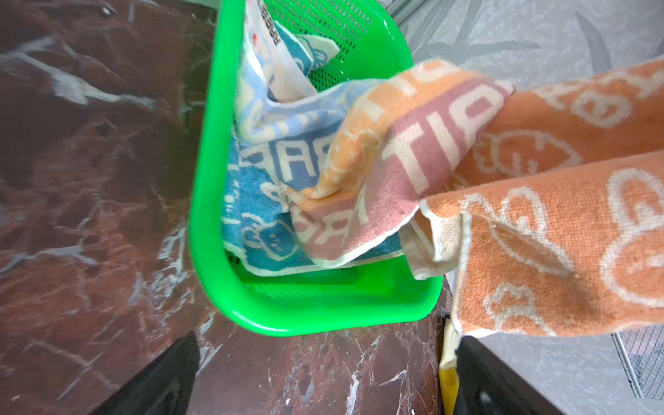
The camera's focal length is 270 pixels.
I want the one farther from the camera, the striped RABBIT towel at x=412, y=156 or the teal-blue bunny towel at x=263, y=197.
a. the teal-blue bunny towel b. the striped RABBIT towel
a.
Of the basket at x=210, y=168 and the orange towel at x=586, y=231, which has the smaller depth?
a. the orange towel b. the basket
a.
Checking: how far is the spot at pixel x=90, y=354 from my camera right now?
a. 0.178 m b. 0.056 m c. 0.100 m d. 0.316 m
a.
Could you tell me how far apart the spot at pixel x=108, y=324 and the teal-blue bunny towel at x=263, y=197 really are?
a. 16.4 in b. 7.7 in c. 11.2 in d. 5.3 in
d.
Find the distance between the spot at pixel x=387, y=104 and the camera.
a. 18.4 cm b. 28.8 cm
a.
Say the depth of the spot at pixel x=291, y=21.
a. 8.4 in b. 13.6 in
b.
